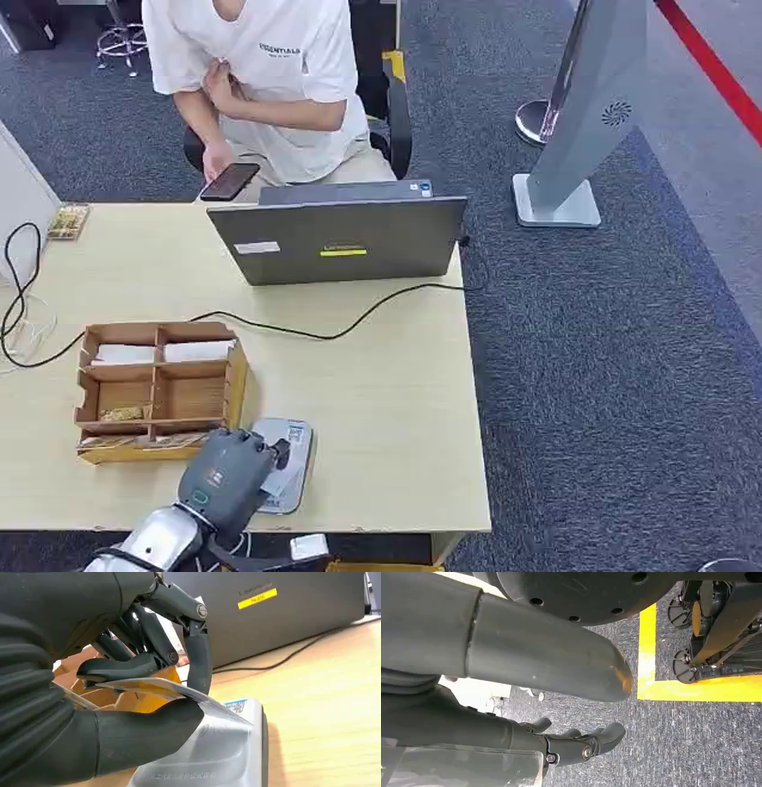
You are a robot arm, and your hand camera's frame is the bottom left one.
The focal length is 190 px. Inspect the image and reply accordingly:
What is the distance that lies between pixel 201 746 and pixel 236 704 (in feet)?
0.188

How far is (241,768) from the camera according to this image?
111 mm

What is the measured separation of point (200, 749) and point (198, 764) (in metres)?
0.014

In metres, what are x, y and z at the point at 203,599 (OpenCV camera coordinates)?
(0.018, -0.182, 0.417)

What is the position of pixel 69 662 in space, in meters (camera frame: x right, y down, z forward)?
(-0.235, -0.038, 0.358)

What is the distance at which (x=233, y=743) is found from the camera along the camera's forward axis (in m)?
0.134

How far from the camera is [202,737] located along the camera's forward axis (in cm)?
15.2

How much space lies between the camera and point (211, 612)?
0.428 meters

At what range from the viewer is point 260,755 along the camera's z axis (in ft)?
0.401

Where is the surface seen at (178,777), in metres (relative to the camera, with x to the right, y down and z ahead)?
(-0.011, 0.061, 0.124)

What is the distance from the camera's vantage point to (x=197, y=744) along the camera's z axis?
14.6cm

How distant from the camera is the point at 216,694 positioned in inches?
13.12

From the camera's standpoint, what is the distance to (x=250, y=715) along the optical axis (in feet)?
0.518

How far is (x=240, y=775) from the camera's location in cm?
10.7
